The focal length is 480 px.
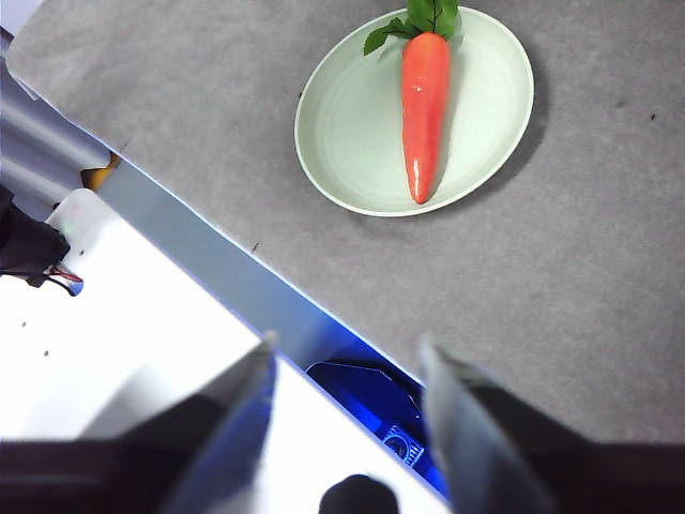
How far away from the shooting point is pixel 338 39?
0.475 m

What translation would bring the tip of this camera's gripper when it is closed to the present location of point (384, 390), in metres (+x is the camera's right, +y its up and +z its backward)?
(0.067, -0.242, -0.824)

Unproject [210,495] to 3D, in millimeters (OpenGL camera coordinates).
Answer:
(-24, -41, -83)

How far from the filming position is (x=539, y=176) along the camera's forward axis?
0.363 m

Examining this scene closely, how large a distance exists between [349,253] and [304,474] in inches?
6.72

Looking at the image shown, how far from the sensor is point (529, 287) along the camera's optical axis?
0.340m

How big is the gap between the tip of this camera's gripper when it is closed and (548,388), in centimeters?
23.1

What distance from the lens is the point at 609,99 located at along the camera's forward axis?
0.362m

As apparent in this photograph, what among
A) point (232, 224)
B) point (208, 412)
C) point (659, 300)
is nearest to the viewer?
point (208, 412)

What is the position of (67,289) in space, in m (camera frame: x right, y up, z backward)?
(-0.281, -0.034, -0.481)

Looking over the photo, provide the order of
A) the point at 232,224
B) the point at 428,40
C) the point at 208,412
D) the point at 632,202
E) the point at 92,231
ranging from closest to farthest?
the point at 208,412 < the point at 632,202 < the point at 428,40 < the point at 232,224 < the point at 92,231

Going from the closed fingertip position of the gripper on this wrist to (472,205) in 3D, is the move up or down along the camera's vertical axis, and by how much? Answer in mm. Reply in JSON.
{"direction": "up", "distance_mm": 65}

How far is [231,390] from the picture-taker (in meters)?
0.097

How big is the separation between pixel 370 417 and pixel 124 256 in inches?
24.55

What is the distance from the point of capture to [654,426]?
0.950 ft

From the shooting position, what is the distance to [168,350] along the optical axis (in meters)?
0.424

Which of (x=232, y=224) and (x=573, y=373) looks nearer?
(x=573, y=373)

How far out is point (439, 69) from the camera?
15.18 inches

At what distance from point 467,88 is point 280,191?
0.184 m

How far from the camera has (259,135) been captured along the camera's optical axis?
0.471m

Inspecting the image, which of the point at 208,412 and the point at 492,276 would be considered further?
the point at 492,276

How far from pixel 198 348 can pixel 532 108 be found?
0.339 metres

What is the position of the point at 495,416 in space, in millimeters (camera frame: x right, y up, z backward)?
(26, -29, -88)

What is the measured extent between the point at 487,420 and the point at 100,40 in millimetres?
692

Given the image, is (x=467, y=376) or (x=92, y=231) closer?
(x=467, y=376)

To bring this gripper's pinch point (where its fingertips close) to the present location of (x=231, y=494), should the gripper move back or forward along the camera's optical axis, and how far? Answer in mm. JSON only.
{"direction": "back", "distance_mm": 38}

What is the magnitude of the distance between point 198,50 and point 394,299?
37.1cm
